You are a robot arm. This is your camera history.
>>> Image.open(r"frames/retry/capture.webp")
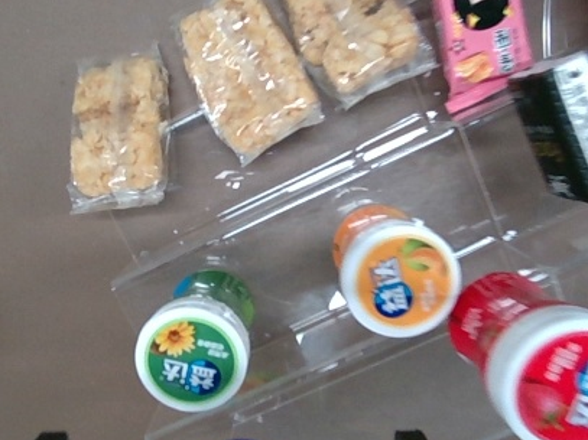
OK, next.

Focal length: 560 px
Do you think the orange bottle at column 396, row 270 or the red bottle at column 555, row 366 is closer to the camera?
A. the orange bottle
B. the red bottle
B
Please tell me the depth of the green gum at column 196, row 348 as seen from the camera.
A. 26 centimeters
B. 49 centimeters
A
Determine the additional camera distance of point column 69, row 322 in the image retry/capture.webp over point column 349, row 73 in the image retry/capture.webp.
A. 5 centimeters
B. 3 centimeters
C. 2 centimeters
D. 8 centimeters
D
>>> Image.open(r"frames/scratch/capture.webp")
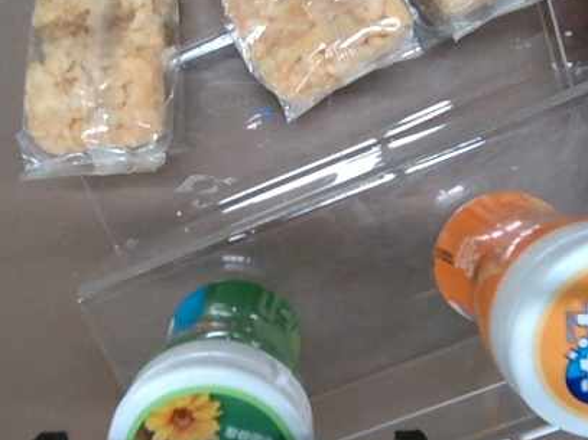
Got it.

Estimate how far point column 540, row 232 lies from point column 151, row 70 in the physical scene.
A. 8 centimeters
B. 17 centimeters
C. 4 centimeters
B
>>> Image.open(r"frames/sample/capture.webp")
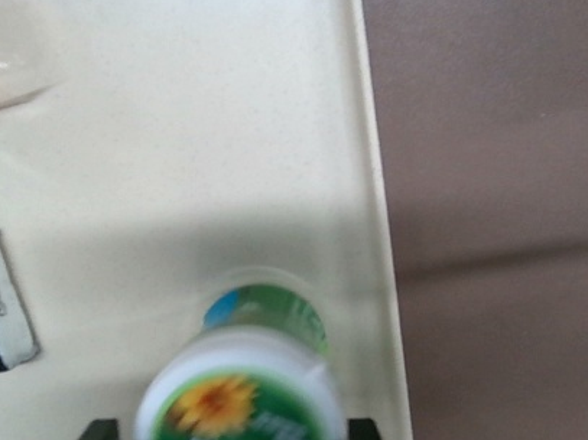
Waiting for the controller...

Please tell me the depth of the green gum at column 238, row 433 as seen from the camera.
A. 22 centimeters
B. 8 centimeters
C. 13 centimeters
C
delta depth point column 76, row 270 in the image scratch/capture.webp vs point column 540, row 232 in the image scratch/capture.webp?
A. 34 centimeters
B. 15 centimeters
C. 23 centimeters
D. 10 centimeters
B
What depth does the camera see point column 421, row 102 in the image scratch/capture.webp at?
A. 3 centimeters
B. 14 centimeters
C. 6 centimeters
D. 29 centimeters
D
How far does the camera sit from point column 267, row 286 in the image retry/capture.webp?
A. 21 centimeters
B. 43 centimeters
B
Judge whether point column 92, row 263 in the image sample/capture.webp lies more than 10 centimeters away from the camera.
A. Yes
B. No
A
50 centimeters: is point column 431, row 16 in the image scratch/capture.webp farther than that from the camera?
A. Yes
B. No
B
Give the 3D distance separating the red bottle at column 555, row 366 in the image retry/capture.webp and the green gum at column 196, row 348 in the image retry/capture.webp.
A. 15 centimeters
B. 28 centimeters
A
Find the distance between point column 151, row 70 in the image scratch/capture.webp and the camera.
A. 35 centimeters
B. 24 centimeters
B
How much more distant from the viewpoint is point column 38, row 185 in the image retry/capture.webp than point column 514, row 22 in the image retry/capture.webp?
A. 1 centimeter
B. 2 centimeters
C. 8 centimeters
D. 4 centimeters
C
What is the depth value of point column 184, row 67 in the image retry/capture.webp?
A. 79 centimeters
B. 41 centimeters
B
